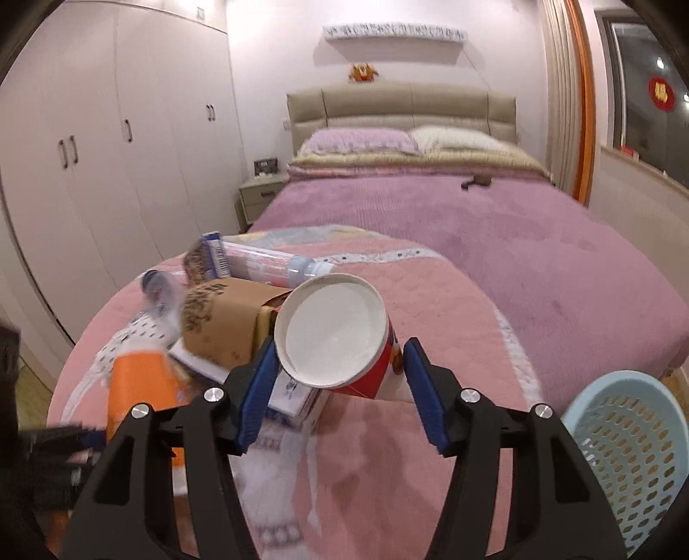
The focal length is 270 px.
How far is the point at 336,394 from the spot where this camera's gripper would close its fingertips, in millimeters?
72

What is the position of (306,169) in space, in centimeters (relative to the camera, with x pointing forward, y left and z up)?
(139.6, 21.2, 61.8)

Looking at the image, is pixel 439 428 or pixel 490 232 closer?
pixel 439 428

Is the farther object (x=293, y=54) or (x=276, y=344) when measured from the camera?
(x=293, y=54)

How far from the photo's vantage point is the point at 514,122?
1590 mm

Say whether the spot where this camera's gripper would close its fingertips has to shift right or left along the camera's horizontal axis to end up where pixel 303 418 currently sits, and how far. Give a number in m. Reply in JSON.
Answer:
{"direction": "left", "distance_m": 0.026}

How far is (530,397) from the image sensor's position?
5.87 inches

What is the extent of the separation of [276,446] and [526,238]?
34.44 inches

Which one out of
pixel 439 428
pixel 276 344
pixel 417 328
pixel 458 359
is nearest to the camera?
pixel 439 428

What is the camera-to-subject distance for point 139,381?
0.13m

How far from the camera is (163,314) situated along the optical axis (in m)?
0.21

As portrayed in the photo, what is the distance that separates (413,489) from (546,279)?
63.8 cm

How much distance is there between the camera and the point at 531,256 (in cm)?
61.7

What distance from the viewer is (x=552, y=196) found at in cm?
105.3

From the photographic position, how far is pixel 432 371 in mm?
87

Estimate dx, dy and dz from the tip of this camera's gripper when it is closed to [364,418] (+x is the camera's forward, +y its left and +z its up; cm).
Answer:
(3.5, -1.3, -5.9)

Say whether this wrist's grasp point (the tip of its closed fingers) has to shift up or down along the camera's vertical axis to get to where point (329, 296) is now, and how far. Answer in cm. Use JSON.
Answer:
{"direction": "up", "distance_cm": 3.0}

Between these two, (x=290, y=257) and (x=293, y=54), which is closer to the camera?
(x=290, y=257)

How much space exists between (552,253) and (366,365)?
2.710 ft

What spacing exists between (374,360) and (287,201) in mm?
1154

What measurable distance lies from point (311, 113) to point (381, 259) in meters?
1.89

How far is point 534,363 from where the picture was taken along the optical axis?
35.6cm

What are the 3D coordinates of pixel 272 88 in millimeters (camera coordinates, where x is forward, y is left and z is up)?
(1737, 599, 1599)

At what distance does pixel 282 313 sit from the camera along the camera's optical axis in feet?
0.36

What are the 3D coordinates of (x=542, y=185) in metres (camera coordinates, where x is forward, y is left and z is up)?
(1.223, -1.231, 0.584)

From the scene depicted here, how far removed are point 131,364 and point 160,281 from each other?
128mm

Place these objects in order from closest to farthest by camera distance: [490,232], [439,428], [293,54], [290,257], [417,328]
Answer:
1. [439,428]
2. [417,328]
3. [290,257]
4. [490,232]
5. [293,54]
